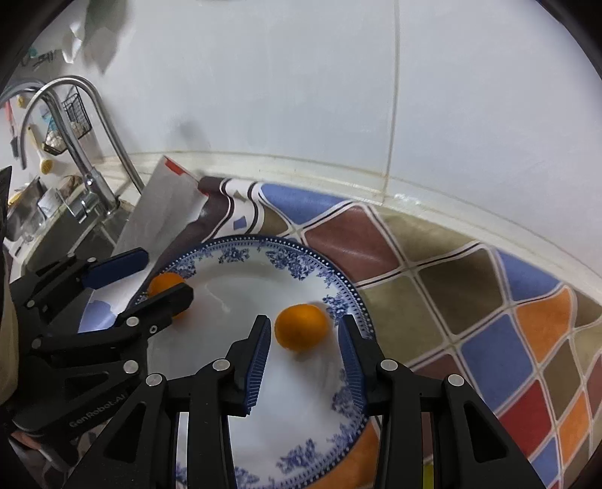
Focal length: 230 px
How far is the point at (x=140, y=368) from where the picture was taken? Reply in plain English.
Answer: It's about 73 mm away.
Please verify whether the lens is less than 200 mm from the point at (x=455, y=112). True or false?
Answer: True.
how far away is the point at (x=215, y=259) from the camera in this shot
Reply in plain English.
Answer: It's about 205 mm away.
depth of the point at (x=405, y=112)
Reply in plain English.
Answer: I'd estimate 126 mm.
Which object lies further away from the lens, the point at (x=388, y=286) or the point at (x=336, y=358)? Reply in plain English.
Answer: The point at (x=388, y=286).
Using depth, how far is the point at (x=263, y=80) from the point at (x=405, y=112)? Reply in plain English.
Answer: Around 115 mm, point to point.
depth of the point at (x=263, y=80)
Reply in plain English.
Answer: That's 149 mm.
